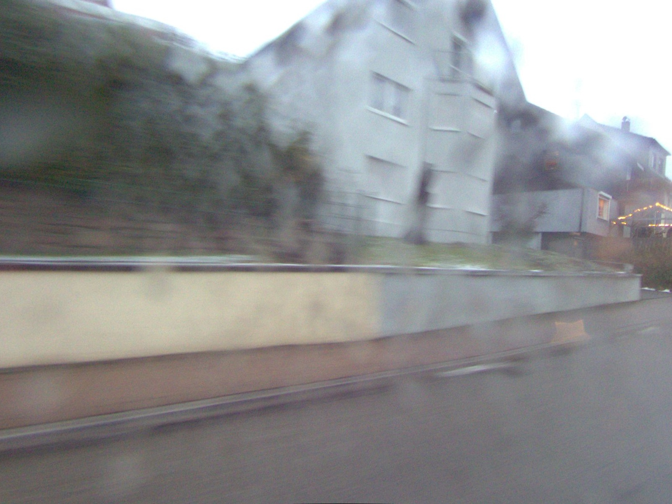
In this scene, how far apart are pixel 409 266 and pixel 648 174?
1189 inches

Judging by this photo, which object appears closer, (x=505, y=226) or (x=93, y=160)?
(x=93, y=160)

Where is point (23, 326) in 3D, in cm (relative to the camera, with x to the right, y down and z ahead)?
(-361, 83, 486)

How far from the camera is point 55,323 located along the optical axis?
496 centimetres

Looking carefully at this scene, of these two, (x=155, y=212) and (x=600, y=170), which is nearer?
(x=155, y=212)

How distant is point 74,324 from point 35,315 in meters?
0.41

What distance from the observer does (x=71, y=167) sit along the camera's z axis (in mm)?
6590

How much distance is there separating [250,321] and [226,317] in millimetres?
334

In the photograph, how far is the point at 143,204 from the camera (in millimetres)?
7594

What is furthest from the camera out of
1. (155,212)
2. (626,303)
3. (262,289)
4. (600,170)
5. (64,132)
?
(600,170)

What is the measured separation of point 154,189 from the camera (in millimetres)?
7031

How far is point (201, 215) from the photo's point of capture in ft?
25.1

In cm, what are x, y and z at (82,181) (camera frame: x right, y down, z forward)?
(-403, -108, 668)

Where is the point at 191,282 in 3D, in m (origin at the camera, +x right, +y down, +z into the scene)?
(-1.93, 0.40, 5.57)

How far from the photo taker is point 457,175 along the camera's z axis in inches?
571

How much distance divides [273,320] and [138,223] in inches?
126

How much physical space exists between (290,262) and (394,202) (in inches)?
323

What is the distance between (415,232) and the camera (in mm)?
10330

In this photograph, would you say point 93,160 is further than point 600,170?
No

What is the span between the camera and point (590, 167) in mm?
21792

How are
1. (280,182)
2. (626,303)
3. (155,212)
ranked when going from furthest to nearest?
(626,303) → (280,182) → (155,212)

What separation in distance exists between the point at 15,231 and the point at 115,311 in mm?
2817

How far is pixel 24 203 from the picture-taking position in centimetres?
661
